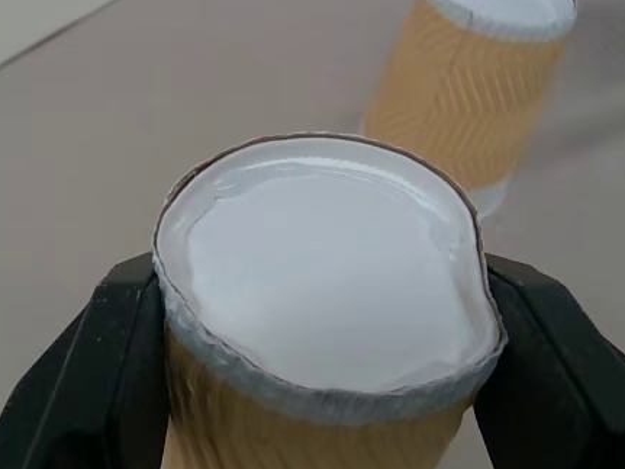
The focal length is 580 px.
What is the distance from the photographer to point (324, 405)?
6.8 cm

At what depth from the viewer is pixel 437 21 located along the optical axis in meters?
0.195

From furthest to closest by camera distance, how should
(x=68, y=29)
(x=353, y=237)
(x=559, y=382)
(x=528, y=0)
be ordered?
(x=68, y=29)
(x=528, y=0)
(x=353, y=237)
(x=559, y=382)

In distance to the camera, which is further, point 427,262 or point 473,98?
point 473,98

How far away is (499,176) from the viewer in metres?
0.230

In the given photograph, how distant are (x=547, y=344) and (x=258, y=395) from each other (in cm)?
3.5

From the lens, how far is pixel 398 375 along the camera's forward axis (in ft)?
0.235

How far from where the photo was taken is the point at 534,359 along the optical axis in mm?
73

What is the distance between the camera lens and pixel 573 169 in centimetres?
26.6

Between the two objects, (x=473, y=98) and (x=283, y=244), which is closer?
(x=283, y=244)

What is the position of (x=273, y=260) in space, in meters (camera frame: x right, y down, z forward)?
(-0.006, 0.004, 0.084)

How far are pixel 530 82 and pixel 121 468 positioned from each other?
18.4 centimetres

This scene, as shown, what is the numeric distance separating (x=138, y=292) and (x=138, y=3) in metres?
0.265

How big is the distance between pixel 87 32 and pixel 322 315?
0.838ft

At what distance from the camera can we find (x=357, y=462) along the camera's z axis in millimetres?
76

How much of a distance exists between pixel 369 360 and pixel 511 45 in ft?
0.492

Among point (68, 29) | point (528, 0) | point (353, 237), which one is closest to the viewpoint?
point (353, 237)

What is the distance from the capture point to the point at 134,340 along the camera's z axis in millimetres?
68

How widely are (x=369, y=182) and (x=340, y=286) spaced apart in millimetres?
25

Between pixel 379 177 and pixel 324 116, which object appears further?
pixel 324 116

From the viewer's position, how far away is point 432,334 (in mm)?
78

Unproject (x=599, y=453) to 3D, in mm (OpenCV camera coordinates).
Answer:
(31, 24, 64)

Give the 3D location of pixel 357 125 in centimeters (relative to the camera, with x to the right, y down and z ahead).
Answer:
(1.9, -4.8, 25.5)
